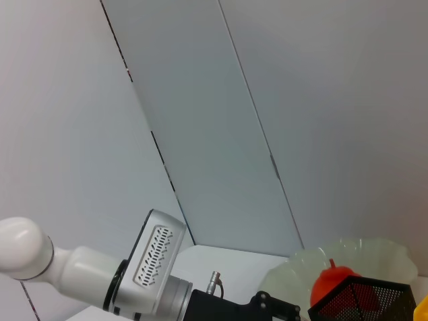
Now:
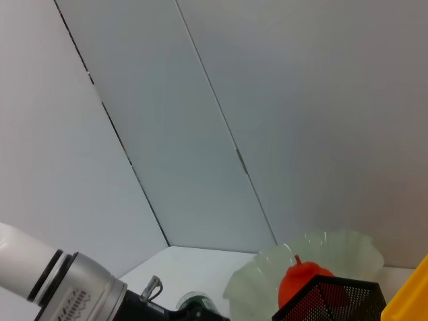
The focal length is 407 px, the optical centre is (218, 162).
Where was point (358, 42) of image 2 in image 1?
[400, 60]
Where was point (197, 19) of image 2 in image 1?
[242, 30]
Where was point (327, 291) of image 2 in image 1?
[361, 292]
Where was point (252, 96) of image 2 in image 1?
[290, 105]
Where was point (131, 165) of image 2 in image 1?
[164, 165]
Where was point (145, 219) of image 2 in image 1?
[175, 217]
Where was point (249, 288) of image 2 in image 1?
[279, 287]
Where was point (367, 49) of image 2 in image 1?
[407, 67]
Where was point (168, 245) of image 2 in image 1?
[194, 244]
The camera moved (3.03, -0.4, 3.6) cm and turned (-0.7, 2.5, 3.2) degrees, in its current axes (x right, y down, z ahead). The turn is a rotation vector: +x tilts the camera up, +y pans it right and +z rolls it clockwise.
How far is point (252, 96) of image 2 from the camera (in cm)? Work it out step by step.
Same point in image 1: (290, 105)
Lens distortion: small
Without the rotation = (290, 105) rotated by (0.7, -2.5, -3.2) degrees = (269, 97)
Shift in x = 269 - 252 = 17 px
Pixels from centre = 269 - 218 = 51 px
Depth = (focal length * move right - pixels from centre * move ahead) / shift = (407 * 3.03 - 51 * 3.6) / 17 = (1233.21 - 183.6) / 17 = 1049.61 / 17 = 61.7 cm
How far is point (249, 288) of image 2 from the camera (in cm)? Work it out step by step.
Same point in image 1: (279, 287)
Lens distortion: small
Without the rotation = (279, 287) rotated by (0.7, -2.5, -3.2) degrees = (267, 278)
Shift in x = 267 - 249 = 18 px
Pixels from centre = 267 - 218 = 49 px
Depth = (focal length * move right - pixels from centre * move ahead) / shift = (407 * 3.03 - 49 * 3.6) / 18 = (1233.21 - 176.4) / 18 = 1056.81 / 18 = 58.7 cm
